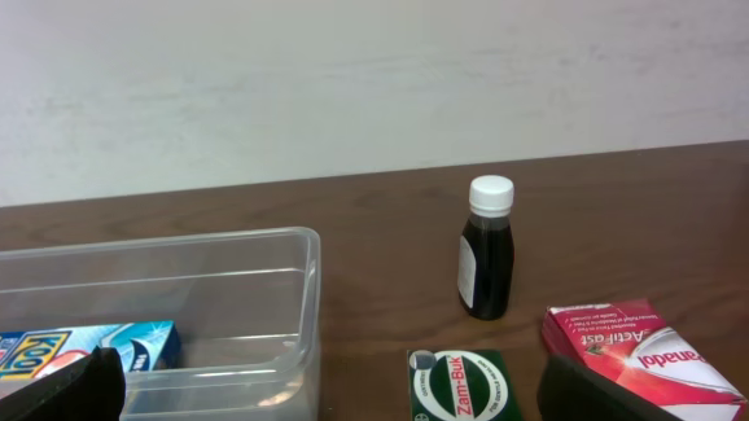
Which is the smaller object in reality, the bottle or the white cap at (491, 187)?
The white cap.
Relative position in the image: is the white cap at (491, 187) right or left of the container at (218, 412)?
Right.
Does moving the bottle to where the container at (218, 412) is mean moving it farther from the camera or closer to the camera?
Closer.
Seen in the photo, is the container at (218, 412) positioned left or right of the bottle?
Left.
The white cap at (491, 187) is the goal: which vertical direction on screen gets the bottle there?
Up.
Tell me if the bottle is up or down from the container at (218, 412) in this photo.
Up.
